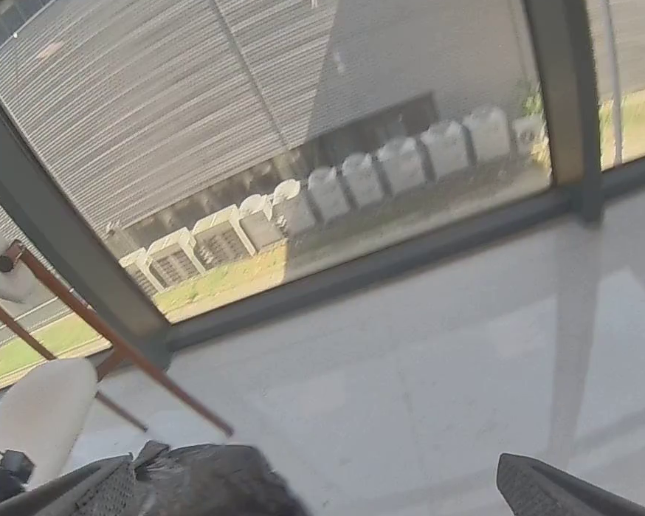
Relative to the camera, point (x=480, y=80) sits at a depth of 37.9 inches.
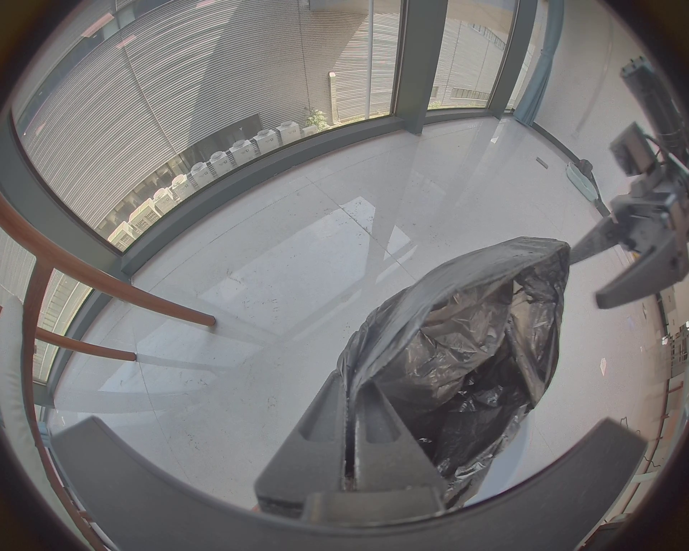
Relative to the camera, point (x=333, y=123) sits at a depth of 24.8 inches.
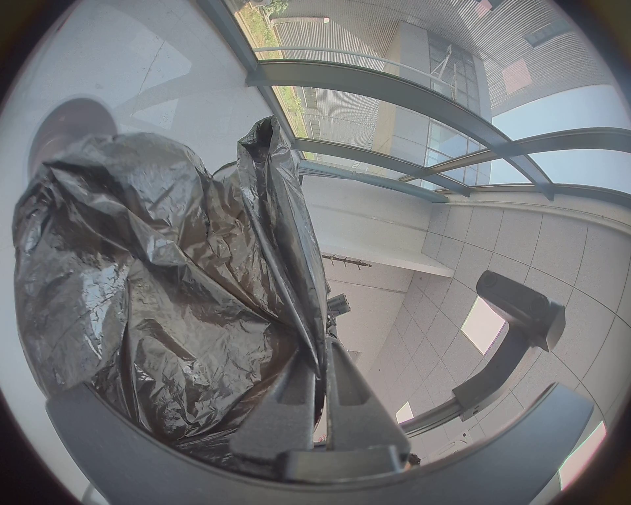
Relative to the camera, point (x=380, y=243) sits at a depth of 133.8 inches.
